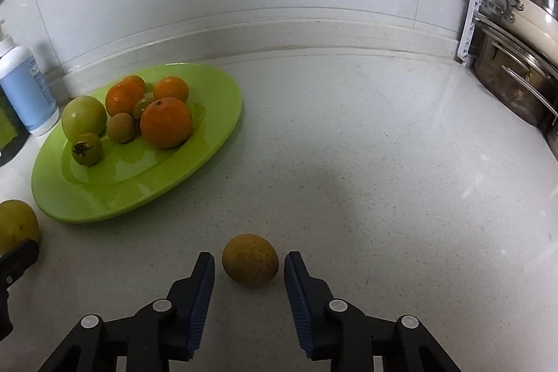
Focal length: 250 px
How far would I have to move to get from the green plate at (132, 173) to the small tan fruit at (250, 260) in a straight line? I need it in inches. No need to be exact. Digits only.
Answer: 5
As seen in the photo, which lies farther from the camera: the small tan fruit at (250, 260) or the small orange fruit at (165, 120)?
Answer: small orange fruit
